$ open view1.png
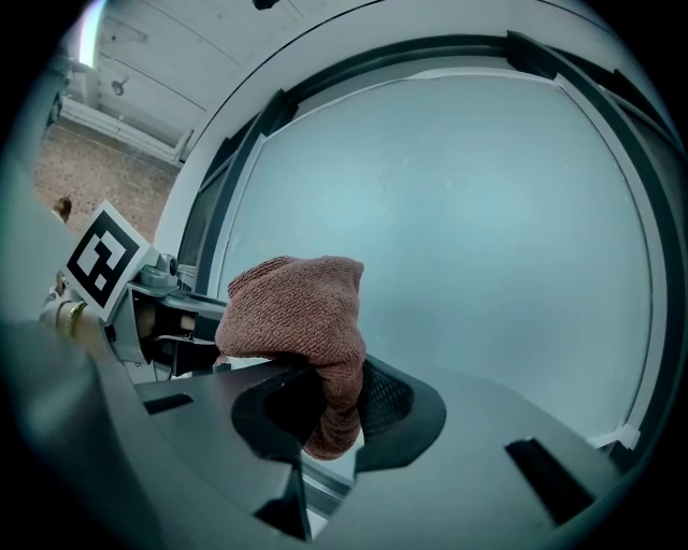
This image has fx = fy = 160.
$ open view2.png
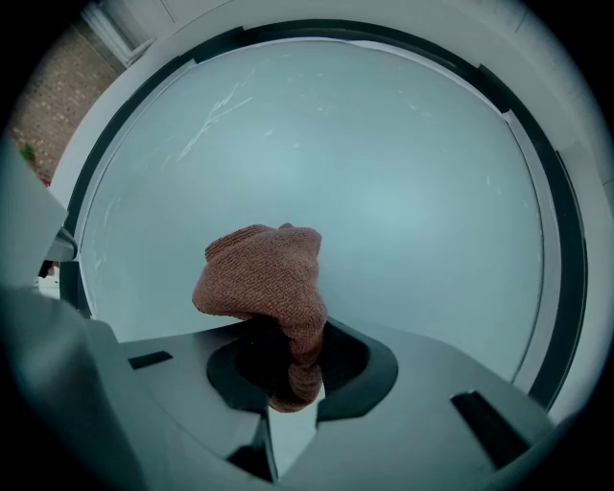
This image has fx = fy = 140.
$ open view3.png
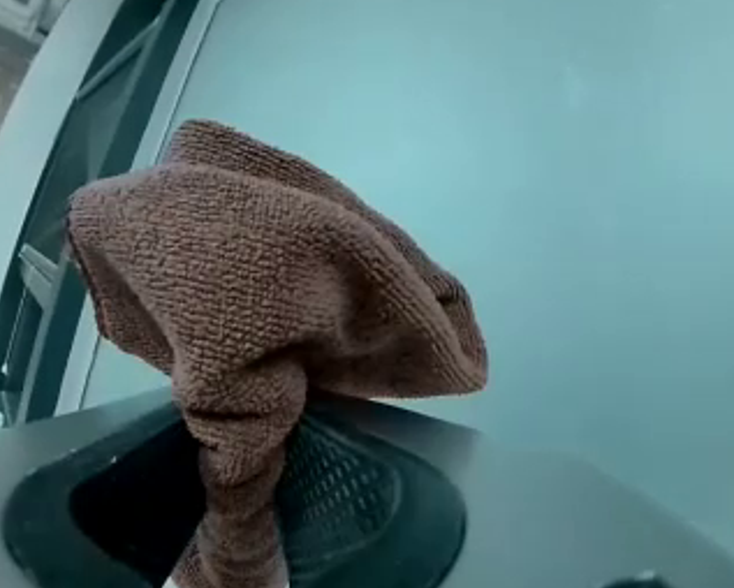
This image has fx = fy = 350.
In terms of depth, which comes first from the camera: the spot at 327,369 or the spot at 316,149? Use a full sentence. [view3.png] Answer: Of the spot at 327,369 and the spot at 316,149, the camera is closer to the spot at 327,369.
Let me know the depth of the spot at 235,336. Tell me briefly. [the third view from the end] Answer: The scene depth at the spot at 235,336 is 6.4cm.
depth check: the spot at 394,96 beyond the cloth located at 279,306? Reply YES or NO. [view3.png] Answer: YES
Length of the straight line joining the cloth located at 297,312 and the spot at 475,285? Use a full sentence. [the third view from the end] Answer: From the cloth located at 297,312 to the spot at 475,285 it is 31.4cm.
